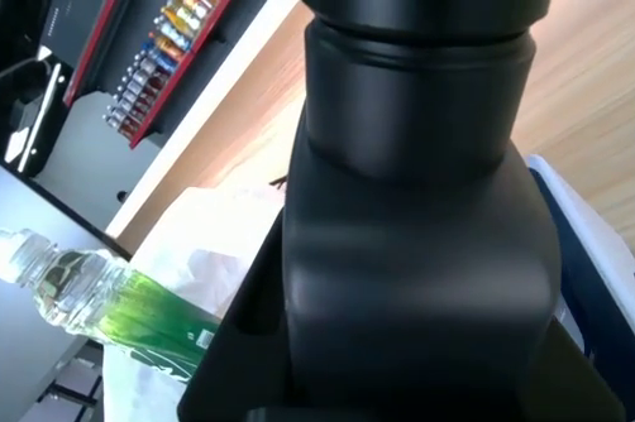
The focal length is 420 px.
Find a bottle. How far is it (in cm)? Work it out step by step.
Location: (96, 297)
Endpoints: (76, 334), (113, 256)
Size in the image = √((113 − 76)² + (334 − 256)²) = 86 px
Actual size ≈ 6.4 cm
Distance from the camera = focal length × actual size / size in the image = 420 × 6.4 / 86 = 31.3 cm
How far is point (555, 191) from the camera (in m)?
0.14
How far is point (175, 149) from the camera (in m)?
0.43
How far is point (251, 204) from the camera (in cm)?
35.3
